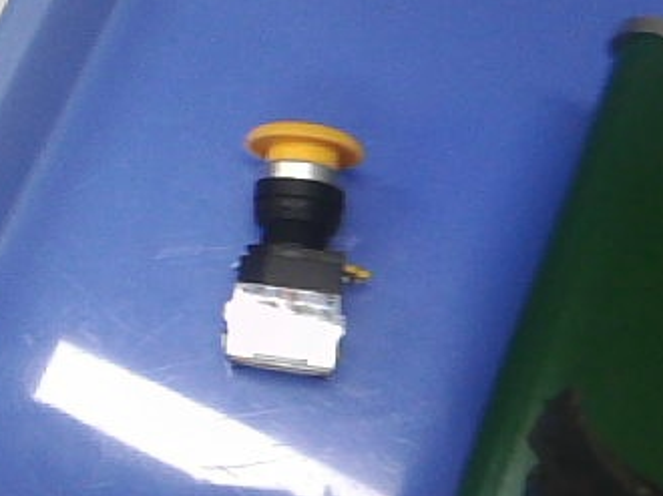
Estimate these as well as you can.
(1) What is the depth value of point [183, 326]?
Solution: 32.1 centimeters
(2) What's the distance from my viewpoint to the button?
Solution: 30.0 centimeters
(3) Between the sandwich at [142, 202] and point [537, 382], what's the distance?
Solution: not in frame
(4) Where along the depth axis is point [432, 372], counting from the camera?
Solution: 32.3 centimeters
